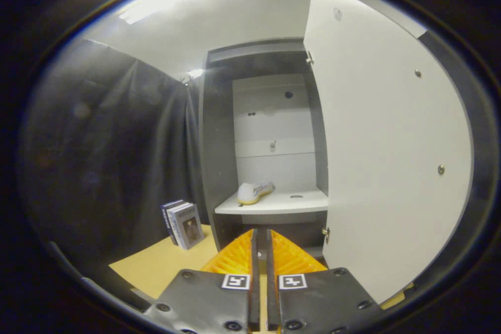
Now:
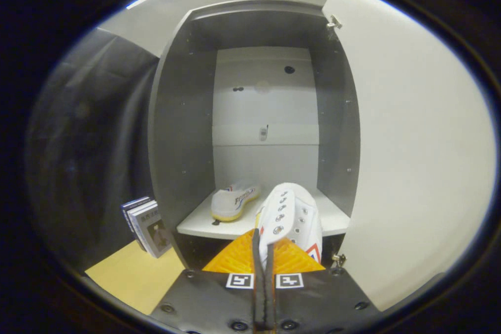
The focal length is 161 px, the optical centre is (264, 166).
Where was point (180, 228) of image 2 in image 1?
[216, 209]
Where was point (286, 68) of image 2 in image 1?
[286, 94]
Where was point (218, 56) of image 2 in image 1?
[233, 86]
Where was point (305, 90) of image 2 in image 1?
[302, 110]
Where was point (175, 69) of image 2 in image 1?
[207, 106]
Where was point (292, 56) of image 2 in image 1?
[290, 82]
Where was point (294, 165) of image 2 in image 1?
[297, 169]
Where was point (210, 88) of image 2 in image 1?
[230, 113]
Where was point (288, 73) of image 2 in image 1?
[288, 98]
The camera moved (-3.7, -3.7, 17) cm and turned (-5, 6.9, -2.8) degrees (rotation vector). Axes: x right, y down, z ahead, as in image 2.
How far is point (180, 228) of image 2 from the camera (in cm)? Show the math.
Match in image 1: (216, 209)
Lens distortion: too large to triangulate
Depth by eye ≈ 25.8 cm
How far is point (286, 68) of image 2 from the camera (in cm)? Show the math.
Match in image 1: (286, 94)
Lens distortion: too large to triangulate
Depth by eye ≈ 45.2 cm
